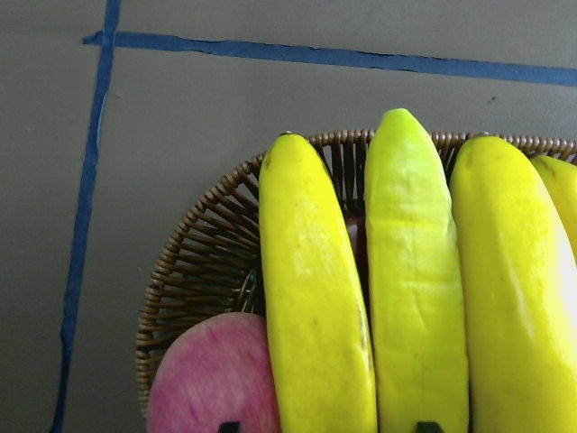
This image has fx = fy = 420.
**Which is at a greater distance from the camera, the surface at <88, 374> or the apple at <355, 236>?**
surface at <88, 374>

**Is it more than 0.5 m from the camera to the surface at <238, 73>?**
No

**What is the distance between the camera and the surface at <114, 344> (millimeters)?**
266

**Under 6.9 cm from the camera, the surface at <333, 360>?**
No

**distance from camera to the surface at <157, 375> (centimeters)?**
19.2

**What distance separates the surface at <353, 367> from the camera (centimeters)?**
15.0

